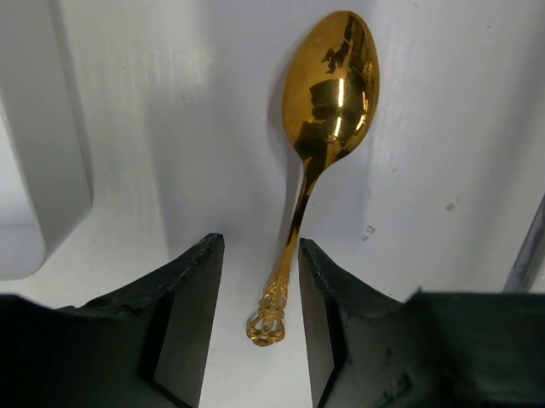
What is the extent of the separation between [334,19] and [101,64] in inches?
3.34

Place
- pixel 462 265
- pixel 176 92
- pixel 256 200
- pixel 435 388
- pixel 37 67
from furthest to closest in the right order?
pixel 462 265
pixel 256 200
pixel 176 92
pixel 37 67
pixel 435 388

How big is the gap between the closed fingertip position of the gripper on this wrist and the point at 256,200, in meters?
0.020

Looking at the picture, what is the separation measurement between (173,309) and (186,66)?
0.089m

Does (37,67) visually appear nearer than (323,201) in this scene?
Yes

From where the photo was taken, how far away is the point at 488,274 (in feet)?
0.579

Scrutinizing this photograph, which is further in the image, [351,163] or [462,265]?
[462,265]

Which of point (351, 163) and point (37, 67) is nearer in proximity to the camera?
point (37, 67)

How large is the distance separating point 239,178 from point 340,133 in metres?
0.047

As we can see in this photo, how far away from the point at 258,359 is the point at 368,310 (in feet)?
0.471

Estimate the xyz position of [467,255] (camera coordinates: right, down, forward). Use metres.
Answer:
(0.100, 0.025, 0.170)

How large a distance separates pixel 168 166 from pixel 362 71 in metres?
0.084

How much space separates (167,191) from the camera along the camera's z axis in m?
0.144

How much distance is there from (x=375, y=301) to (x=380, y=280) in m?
0.102

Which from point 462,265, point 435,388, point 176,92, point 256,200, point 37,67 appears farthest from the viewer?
point 462,265

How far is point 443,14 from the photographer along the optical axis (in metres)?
0.122

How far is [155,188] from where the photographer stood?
0.143 m

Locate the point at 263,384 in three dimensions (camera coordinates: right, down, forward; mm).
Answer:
(-6, 108, 203)

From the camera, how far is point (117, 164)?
0.451ft

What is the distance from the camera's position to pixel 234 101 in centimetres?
13.0

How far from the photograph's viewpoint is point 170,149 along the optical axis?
136 mm

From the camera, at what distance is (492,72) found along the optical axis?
132mm

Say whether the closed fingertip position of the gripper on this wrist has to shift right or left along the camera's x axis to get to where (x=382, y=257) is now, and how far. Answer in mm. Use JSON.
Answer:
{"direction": "right", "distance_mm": 61}

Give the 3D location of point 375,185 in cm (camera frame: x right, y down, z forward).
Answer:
(4.6, -1.0, 14.9)

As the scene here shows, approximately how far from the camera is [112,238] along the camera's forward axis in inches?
5.99

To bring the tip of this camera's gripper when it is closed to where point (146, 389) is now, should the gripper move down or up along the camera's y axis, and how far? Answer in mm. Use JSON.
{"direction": "down", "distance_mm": 22}

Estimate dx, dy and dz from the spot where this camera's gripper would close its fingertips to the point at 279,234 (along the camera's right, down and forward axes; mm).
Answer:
(9, -4, 8)
